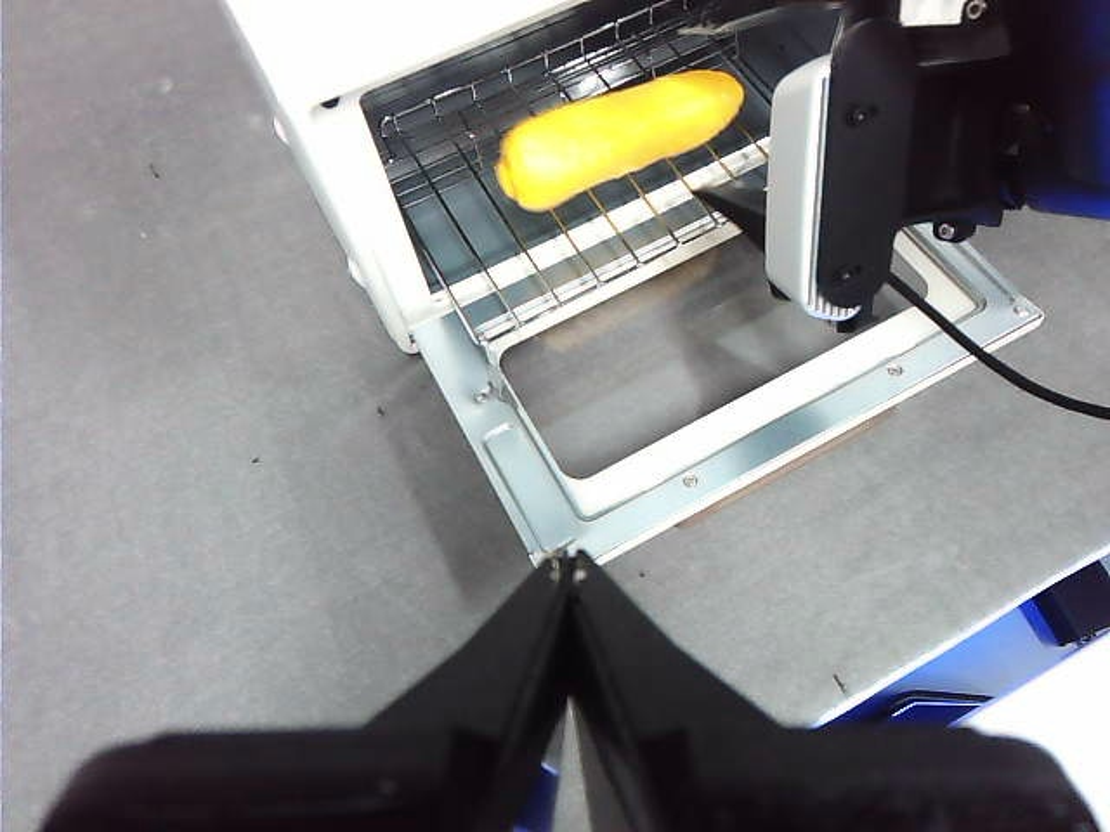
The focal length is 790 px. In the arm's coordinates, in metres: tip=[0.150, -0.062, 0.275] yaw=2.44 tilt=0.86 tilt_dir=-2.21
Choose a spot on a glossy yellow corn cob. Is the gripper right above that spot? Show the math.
Glossy yellow corn cob: pixel (595, 139)
Spot straight below the gripper: (614, 768)
Gap right in the picture ≈ 0.002 m
Gap up in the picture ≈ 0.264 m
Picture right, in the arm's axes = (cos(yaw), sin(yaw)) = (cos(2.44), sin(2.44)) = (-0.764, 0.645)
Picture up, in the arm's axes = (-sin(yaw), cos(yaw)) = (-0.645, -0.764)
Move = gap right × picture right + gap up × picture up = 0.002 × (-0.764, 0.645) + 0.264 × (-0.645, -0.764) = (-0.172, -0.200) m
Target = tip + move = (0.150, -0.062) + (-0.172, -0.200) = (-0.022, -0.262) m
Length of the move = √((-0.172)² + (-0.200)²) = 0.264 m
Lined up (within 0.02 m)? 0.264 ≥ 0.02, so no
